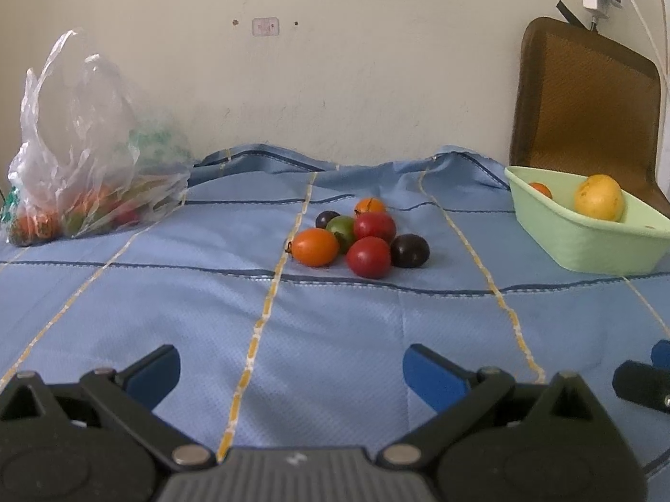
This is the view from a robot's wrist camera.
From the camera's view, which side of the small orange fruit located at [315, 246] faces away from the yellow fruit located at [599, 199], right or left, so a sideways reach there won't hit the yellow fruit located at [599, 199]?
left
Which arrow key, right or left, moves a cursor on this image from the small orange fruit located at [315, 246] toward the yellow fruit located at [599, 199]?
right
